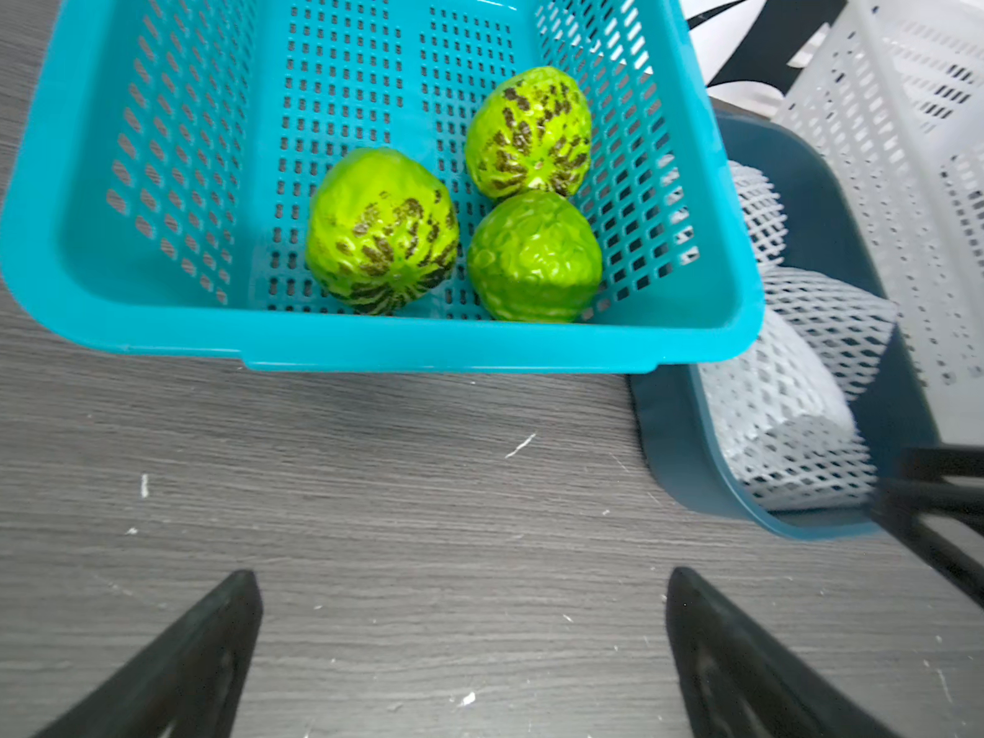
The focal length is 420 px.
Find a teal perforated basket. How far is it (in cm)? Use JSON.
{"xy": [429, 356], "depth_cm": 13.1}
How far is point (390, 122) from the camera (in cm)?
27.9
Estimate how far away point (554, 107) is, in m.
0.219
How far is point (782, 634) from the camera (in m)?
0.246
